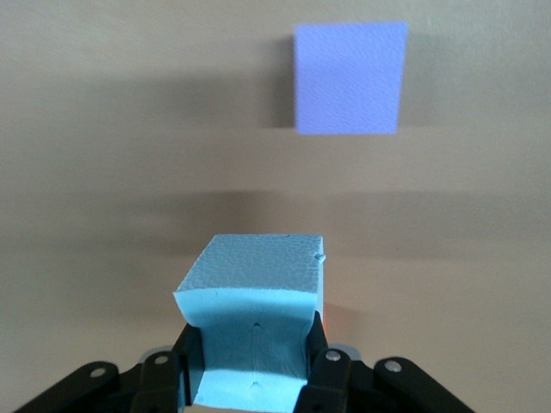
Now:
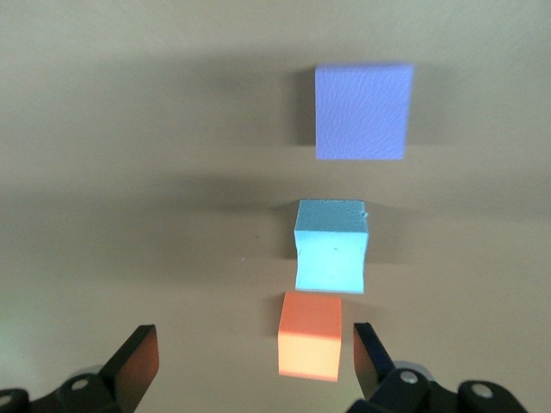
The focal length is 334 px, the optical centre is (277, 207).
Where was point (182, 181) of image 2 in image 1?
[145, 169]
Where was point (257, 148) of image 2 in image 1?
[230, 130]
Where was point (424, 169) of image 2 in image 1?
[415, 153]
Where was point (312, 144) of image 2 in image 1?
[292, 123]
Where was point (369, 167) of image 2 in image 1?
[355, 151]
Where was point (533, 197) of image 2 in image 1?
[531, 184]
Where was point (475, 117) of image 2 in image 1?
[471, 93]
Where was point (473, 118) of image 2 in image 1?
[469, 94]
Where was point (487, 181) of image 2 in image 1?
[483, 167]
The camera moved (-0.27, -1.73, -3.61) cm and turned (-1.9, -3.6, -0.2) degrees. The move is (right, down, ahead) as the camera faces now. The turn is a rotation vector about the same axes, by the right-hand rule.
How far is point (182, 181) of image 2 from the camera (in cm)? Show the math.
Same point in image 1: (145, 169)
Lens distortion: small
Without the rotation = (145, 169) rotated by (1.9, 3.6, 0.2) degrees = (168, 158)
Disparity in y = 158 − 181 = -23 px
Pixels from centre = 158 − 207 = -49 px
Depth = (focal length × move down − pixels from centre × move ahead) / disparity = (334 × (-1.73) − (-49) × (-3.61)) / (-23) = (-577.82 − 176.89) / (-23) = -754.71 / (-23) = 32.8 cm
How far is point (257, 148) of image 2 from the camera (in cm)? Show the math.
Same point in image 1: (230, 130)
Lens distortion: small
Without the rotation = (230, 130) rotated by (1.9, 3.6, 0.2) degrees = (251, 119)
Disparity in y = 119 − 148 = -29 px
Pixels from centre = 119 − 207 = -88 px
Depth = (focal length × move down − pixels from centre × move ahead) / disparity = (334 × (-1.73) − (-88) × (-3.61)) / (-29) = (-577.82 − 317.68) / (-29) = -895.5 / (-29) = 30.9 cm
